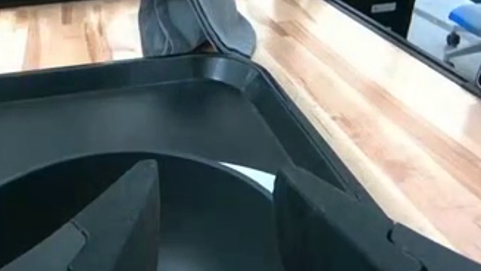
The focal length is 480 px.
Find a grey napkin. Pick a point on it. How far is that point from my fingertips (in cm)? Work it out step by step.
Where the fingertips would meet: at (217, 182), depth ≈ 11.0 cm
Grey napkin: at (190, 15), depth ≈ 51.8 cm
Forward = object depth - fingertip depth = 51.8 - 11.0 = 40.8 cm
Right of the fingertips ≈ 0.9 cm
Down from the fingertips ≈ -10.9 cm
Straight-line distance = sqrt(forward^2 + right^2 + down^2) = sqrt(40.8^2 + 0.9^2 + (-10.9)^2) = 42.2 cm
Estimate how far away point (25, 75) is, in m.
0.447
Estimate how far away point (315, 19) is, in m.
0.618
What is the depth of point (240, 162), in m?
0.355
